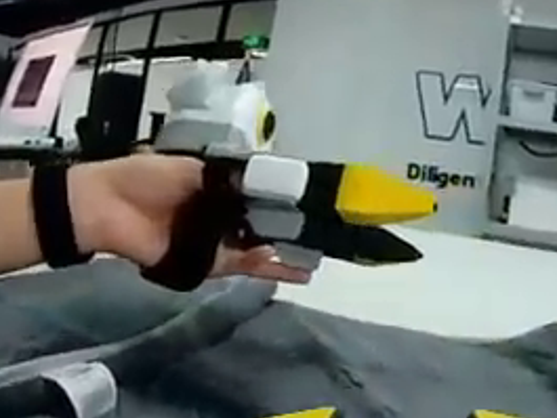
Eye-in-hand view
depth check: the point at column 524, row 187 beyond the point at column 467, row 316? Reply YES or NO. YES
Work out how much farther the point at column 471, row 7 lies from the camera than the point at column 503, row 95 does. Answer in meters. Reply in plain English. The point at column 471, row 7 sits deeper in the scene than the point at column 503, row 95, by 0.421 m.
Depth reading at the point at column 204, row 303? Answer in meters. Reply in plain English. From where the picture was taken, the point at column 204, row 303 is about 0.344 m away.
Give me the depth of the point at column 198, row 372. Answer in meters. Reply in plain English. The z-distance from the camera to the point at column 198, row 372 is 0.277 m.
Looking at this photo, what's the depth of the point at column 446, row 404? Answer in meters. Reply in plain English. From where the picture was taken, the point at column 446, row 404 is about 0.252 m away.
